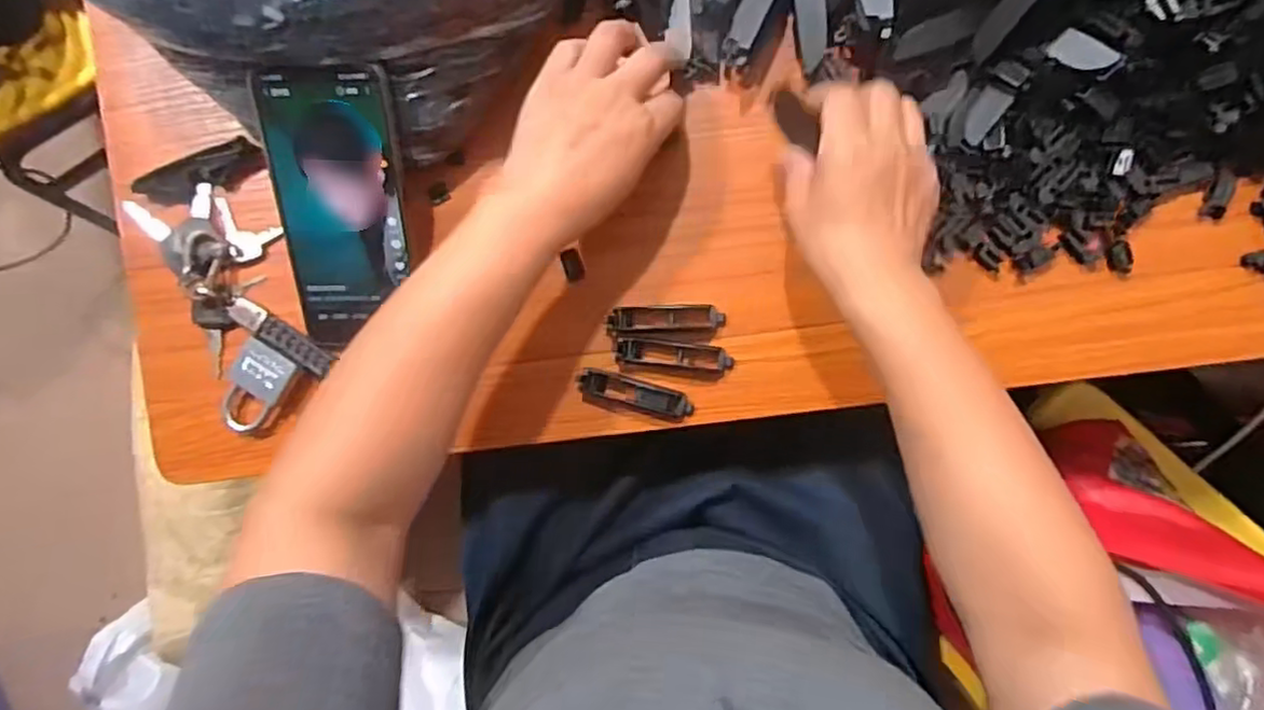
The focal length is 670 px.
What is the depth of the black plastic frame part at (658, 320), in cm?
43.6
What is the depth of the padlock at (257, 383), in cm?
44.4
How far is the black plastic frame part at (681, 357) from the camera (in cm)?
43.8
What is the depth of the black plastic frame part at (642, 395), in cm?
43.8
